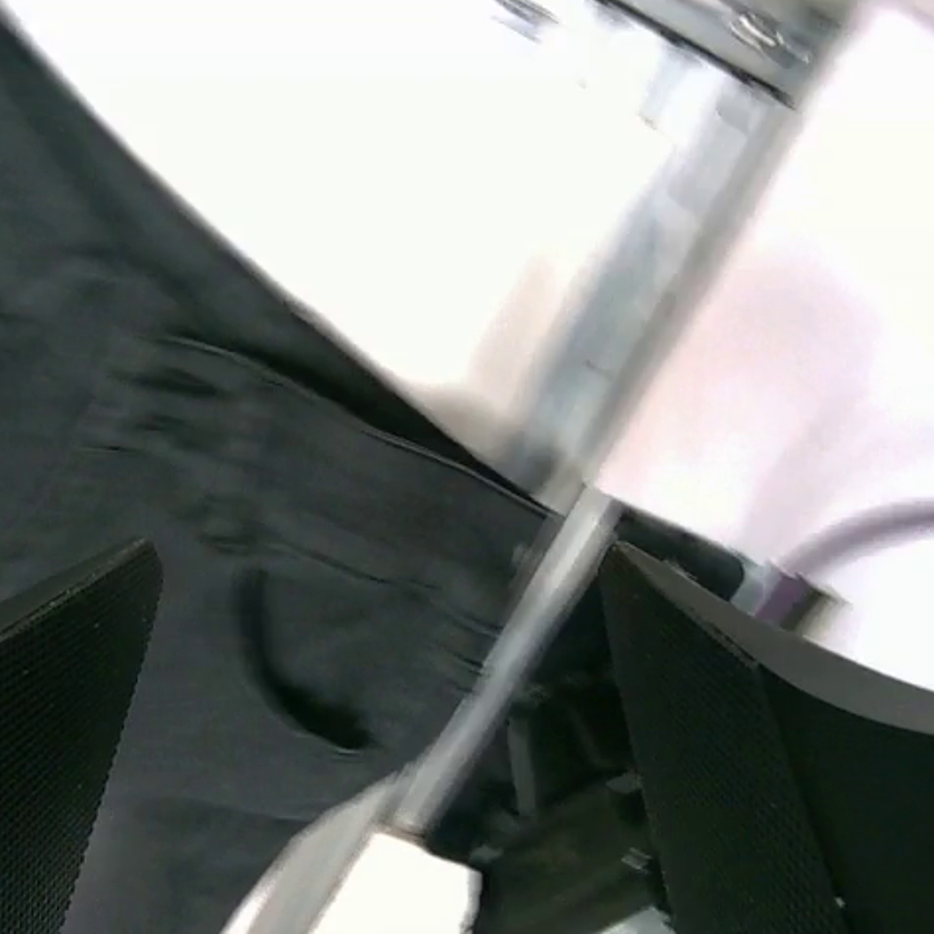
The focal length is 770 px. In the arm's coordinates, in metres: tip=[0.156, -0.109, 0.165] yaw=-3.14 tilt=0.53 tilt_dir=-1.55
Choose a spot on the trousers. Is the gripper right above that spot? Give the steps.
Trousers: at (75, 384)
Where the gripper would land: (398, 374)
Gap right in the image: about -0.114 m
Gap up in the image: about 0.001 m
Image right, in the arm's axes = (cos(yaw), sin(yaw)) = (cos(-3.14), sin(-3.14)) = (-1.000, -0.002)
Image up, in the arm's axes = (-sin(yaw), cos(yaw)) = (0.002, -1.000)
Move = gap right * image right + gap up * image up = -0.114 * (-1.000, -0.002) + 0.001 * (0.002, -1.000) = (0.114, -0.001) m
New position = tip + move = (0.156, -0.109) + (0.114, -0.001) = (0.270, -0.110) m
Length of the move = sqrt(0.114^2 + (-0.001)^2) = 0.114 m
Lined up (within 0.02 m)? 0.114 >= 0.02, so no
